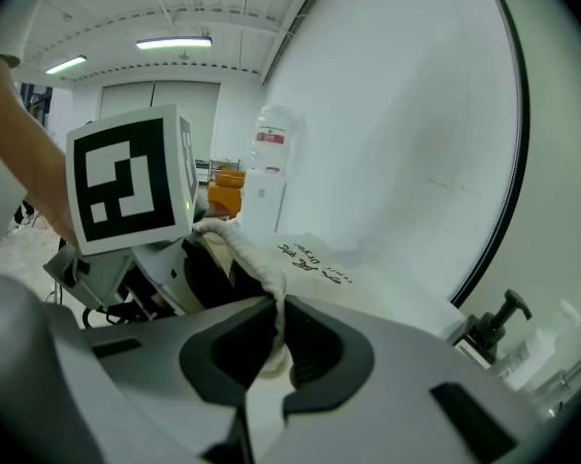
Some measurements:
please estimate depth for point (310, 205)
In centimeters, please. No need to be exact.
78cm.
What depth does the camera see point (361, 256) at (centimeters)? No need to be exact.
45cm.
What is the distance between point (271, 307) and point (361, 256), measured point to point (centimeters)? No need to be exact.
41cm.
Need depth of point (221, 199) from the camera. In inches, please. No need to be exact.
67in.
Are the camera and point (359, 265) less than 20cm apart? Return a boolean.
False
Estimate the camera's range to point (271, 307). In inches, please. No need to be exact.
4in.
